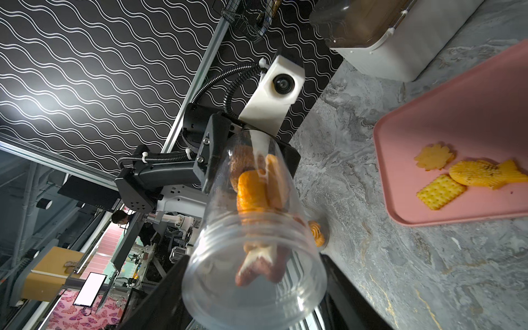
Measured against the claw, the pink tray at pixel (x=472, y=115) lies right.
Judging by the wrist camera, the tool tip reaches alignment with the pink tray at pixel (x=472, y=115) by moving up.
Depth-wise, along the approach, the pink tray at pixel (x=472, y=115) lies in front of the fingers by 21.7 cm.
